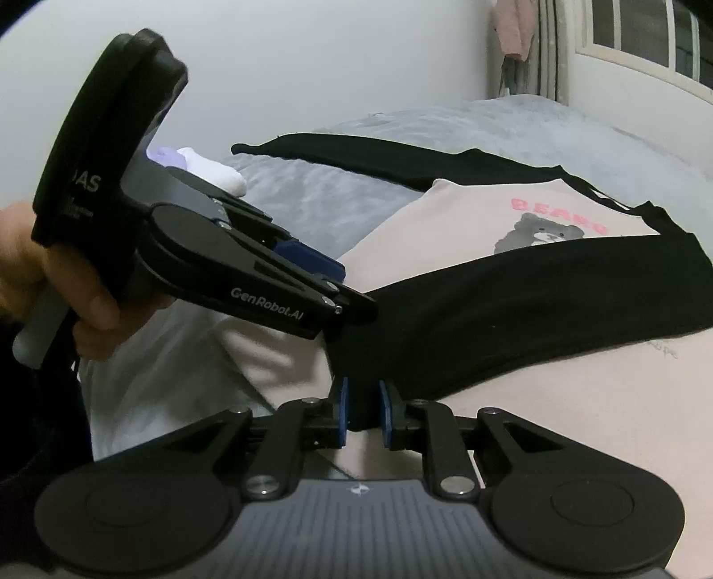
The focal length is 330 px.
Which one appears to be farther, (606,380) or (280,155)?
(280,155)

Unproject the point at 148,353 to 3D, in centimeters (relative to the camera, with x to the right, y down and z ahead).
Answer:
(-13.4, 3.0, 17.9)

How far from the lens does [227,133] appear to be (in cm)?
103.0

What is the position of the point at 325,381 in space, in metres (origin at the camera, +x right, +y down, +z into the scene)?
(-0.017, 0.038, 0.163)

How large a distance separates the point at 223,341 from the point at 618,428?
0.720 ft

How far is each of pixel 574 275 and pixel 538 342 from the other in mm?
85

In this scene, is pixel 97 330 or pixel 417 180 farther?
pixel 417 180

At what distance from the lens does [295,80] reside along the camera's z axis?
3.574ft

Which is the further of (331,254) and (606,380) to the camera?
(331,254)

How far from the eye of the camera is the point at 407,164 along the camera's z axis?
389 mm

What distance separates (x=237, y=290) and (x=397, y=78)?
175.9 centimetres

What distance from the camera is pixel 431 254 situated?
0.245 m

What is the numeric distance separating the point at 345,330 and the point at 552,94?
2.465 m

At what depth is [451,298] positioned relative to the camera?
0.639ft

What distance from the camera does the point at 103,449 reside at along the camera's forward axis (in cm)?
13.0

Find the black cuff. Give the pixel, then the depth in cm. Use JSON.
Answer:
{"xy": [363, 401], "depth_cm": 13.9}

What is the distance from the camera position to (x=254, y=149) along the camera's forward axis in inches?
19.36

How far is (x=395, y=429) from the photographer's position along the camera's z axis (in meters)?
0.090
